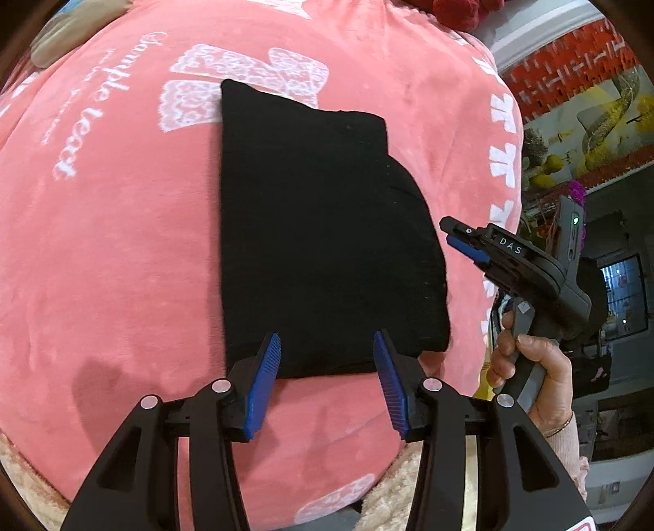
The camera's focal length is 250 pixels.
> What is the depth value of the plain black garment seen at <323, 241>?
about 0.211m
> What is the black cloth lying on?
It is lying on a pink fabric surface with white printed bows.
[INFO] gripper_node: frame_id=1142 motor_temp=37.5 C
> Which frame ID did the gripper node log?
Frame ID 1142
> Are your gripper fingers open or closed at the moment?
My gripper fingers are open, with a gap between their blue tips.
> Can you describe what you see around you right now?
A piece of black cloth lies on a round pink surface printed with white bows and lettering, with my two blue-tipped gripper fingers in front of it. On the right, a hand holds another black gripper device marked DAS. Behind it are a picture with a red woven-looking border and part of a room.
